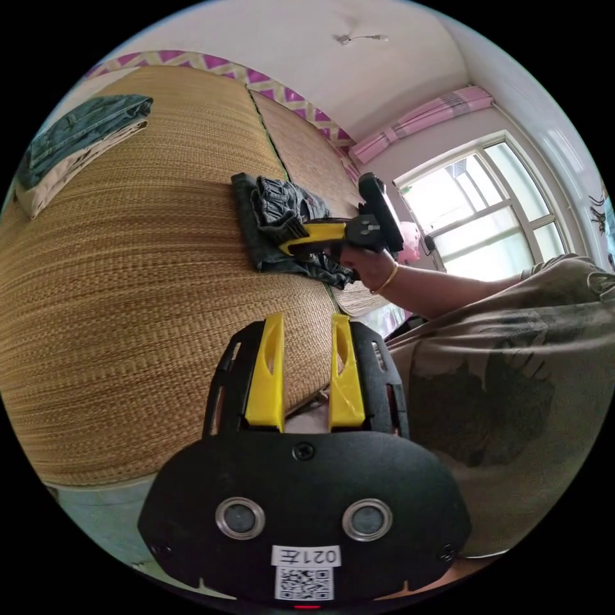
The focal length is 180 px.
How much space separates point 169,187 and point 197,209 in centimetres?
9.0

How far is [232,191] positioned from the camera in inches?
14.42

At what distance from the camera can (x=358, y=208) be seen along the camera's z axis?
1.108 m

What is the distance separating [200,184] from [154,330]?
0.337 metres

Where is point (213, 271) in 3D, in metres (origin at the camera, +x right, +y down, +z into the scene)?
(-0.171, -0.074, 0.295)

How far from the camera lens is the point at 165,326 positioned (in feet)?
0.714

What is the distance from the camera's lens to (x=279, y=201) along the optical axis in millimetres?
363

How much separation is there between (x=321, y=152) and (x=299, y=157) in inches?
22.92

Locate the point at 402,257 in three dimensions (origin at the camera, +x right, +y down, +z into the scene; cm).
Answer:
(81.1, -47.3, 140.1)

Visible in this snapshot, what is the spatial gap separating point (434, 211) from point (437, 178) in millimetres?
443

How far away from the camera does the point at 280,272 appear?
1.336ft

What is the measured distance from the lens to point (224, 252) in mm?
320

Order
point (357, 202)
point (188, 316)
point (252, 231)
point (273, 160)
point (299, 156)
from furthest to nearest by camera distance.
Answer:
1. point (357, 202)
2. point (299, 156)
3. point (273, 160)
4. point (252, 231)
5. point (188, 316)

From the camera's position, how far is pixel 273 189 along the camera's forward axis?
13.95 inches

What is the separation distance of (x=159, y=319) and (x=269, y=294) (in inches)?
8.45

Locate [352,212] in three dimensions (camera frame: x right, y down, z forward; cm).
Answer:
(26.1, -60.3, 97.6)

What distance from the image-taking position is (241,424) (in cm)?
6.0

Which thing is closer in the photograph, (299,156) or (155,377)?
(155,377)

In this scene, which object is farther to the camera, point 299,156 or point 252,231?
point 299,156

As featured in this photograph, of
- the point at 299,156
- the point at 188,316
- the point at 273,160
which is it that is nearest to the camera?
the point at 188,316

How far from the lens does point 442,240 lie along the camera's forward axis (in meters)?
1.683

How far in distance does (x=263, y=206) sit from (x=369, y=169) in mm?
2385

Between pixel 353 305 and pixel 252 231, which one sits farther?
pixel 353 305
